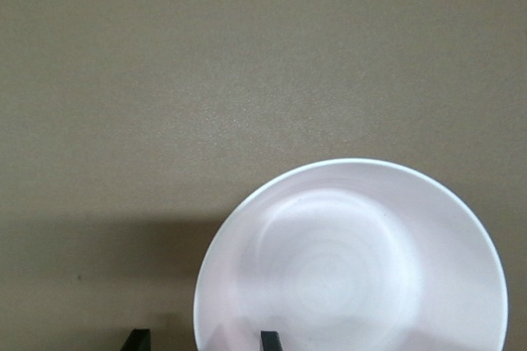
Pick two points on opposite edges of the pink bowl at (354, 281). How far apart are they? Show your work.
Physical size ≈ 12.0 cm
Edges: (195, 292), (507, 299)
Size in the image = √((507 - 195)² + (299 - 292)²) = 312 px
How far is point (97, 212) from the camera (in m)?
0.187
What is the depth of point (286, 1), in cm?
18.2
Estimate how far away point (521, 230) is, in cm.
18.8
